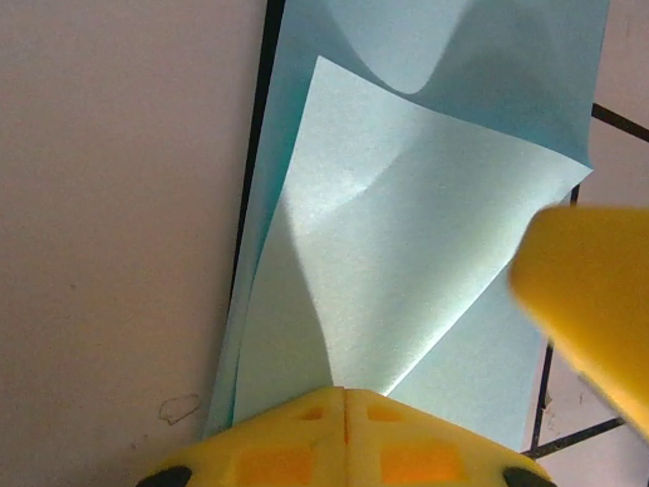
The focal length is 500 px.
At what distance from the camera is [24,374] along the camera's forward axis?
6.3cm

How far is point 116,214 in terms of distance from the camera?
0.219 ft

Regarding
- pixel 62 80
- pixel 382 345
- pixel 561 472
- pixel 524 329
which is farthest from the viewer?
pixel 561 472

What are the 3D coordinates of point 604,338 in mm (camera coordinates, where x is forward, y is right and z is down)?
(65, 37, 13)

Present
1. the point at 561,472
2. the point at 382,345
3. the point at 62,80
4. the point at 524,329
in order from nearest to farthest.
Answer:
the point at 62,80 → the point at 382,345 → the point at 524,329 → the point at 561,472

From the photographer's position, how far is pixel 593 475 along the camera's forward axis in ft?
0.563

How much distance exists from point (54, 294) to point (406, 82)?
0.069m

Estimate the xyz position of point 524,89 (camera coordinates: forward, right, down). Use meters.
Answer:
(0.116, 0.047, -0.037)

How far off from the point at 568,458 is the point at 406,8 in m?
0.145

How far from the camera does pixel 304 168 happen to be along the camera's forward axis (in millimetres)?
82

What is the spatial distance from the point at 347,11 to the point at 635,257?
0.059m

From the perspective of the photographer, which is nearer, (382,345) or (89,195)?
(89,195)

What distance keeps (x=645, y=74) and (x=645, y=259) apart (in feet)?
0.398

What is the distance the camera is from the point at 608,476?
17.9 cm

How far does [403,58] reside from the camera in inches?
3.65

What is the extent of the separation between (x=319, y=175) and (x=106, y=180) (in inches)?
1.32

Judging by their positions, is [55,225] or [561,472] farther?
[561,472]

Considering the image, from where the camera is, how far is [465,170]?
0.102 meters

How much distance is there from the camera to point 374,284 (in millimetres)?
95

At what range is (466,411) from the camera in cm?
12.1

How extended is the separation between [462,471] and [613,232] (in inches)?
1.50

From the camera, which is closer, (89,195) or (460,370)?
(89,195)

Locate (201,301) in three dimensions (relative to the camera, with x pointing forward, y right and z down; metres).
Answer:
(0.076, -0.019, 0.009)
